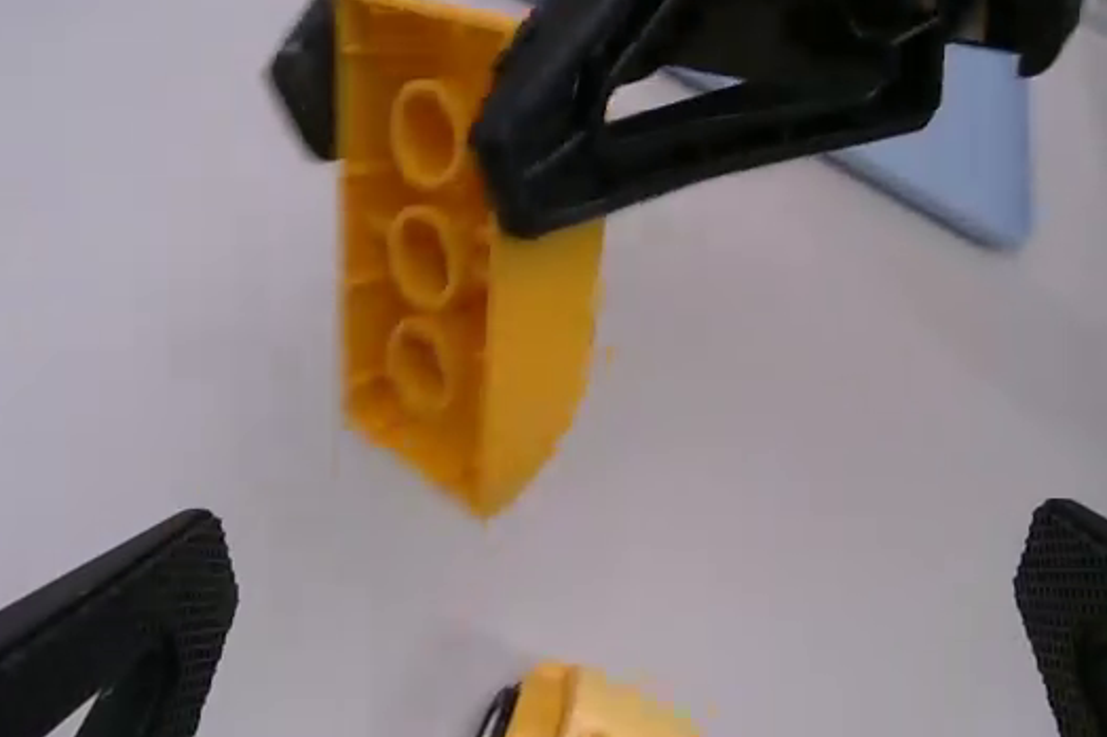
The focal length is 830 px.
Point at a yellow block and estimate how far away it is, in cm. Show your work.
Position in the image: (546, 351)
Edge pixels: (464, 8), (478, 517)
Size in pixels = √((478 - 464)² + (517 - 8)²) = 509 px
Physical size ≈ 5.6 cm
Depth = focal length · physical size / size in pixels = 830 · 5.6 / 509 = 9.1 cm
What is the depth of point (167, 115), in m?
0.330
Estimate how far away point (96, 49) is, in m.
0.340
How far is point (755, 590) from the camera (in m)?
0.281
